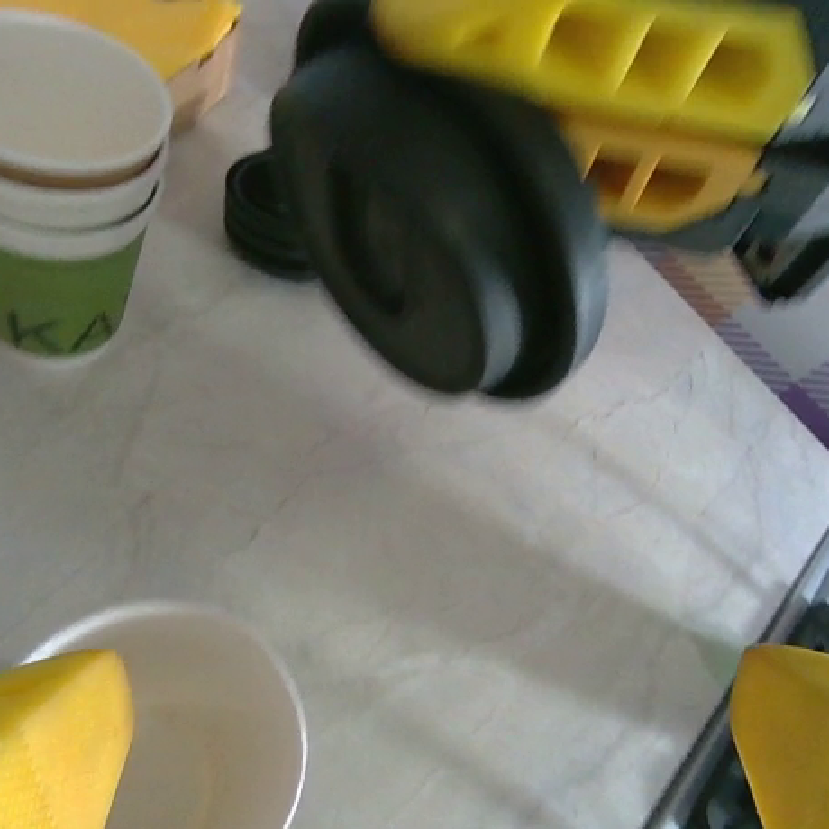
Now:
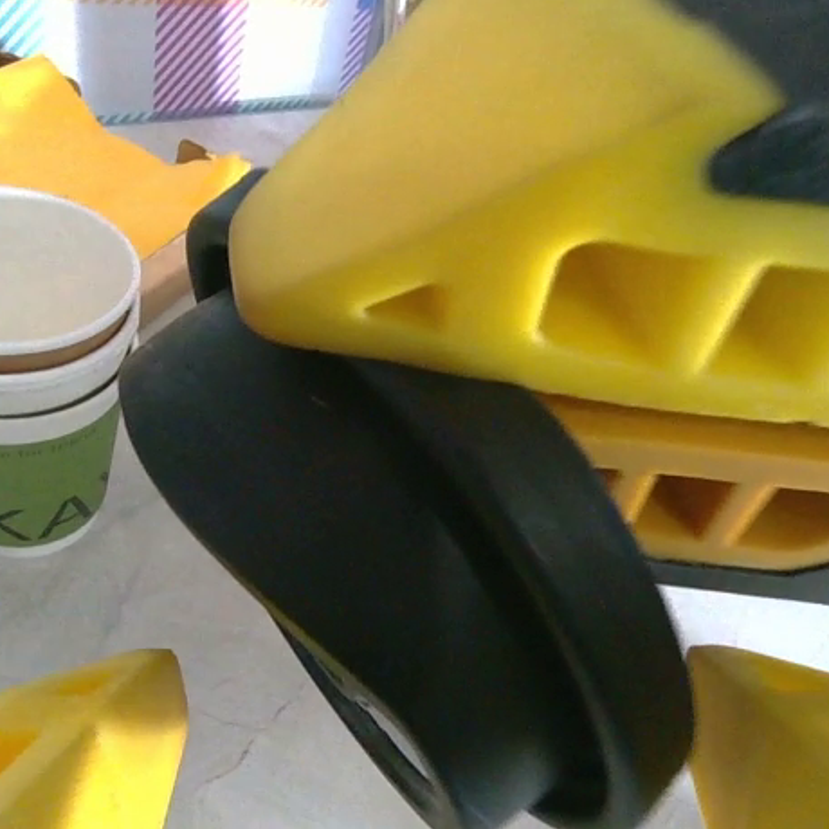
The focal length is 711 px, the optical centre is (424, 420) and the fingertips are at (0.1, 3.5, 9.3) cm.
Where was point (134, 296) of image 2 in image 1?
[166, 131]
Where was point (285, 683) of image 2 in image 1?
[284, 482]
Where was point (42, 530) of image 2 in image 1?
[73, 343]
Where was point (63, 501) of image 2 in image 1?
[94, 317]
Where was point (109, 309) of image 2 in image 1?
[145, 140]
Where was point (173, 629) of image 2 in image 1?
[188, 437]
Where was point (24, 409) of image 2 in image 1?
[70, 226]
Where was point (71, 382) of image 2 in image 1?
[109, 206]
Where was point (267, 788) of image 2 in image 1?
[273, 563]
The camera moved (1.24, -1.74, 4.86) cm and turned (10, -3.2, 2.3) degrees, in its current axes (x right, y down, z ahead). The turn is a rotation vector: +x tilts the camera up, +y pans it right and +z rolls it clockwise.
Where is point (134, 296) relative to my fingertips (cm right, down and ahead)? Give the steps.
In image 1: (166, 131)
Lens distortion: small
With the camera's turn undone = (166, 131) rotated by (-10, 3.2, -2.3) degrees = (214, 280)
Disparity in x = 214 - 134 = 80 px
Pixels from centre = 214 - 424 = -210 px
Depth = (focal length × move right - pixels from centre × move ahead) / disparity = (711 × 1.24 - (-210) × 4.86) / 80 = (881.64 - (-1020.6)) / 80 = 1902.24 / 80 = 23.8 cm
Right of the camera = (x - centre x) × depth / focal length = (134 - 424) × 23.8 / 711 = -9.7 cm
Down from the camera = (y - centre y) × depth / focal length = (296 - 420) × 23.8 / 711 = -4.2 cm
Offset = (right, down, depth) - fingertips = (-9.7, -4.2, 23.8) - (0.1, 3.5, 9.3) = (-9.8, -7.7, 14.5) cm
Between the fingers? no
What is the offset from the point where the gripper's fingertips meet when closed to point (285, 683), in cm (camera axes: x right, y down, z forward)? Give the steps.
In image 1: (284, 482)
Lens distortion: small
With the camera's turn undone = (284, 482) rotated by (-10, 3.2, -2.3) degrees = (326, 614)
Disparity in y = 614 - 683 = -69 px
Pixels from centre = 614 - 420 = 194 px
Depth = (focal length × move down - pixels from centre × move ahead) / disparity = (711 × (-1.74) - 194 × 4.86) / (-69) = (-1237.14 - 942.84) / (-69) = -2179.98 / (-69) = 31.6 cm
Right of the camera = (x - centre x) × depth / focal length = (285 - 424) × 31.6 / 711 = -6.2 cm
Down from the camera = (y - centre y) × depth / focal length = (683 - 420) × 31.6 / 711 = 11.7 cm
Offset = (right, down, depth) - fingertips = (-6.2, 11.7, 31.6) - (0.1, 3.5, 9.3) = (-6.3, 8.2, 22.3) cm
Between the fingers? no
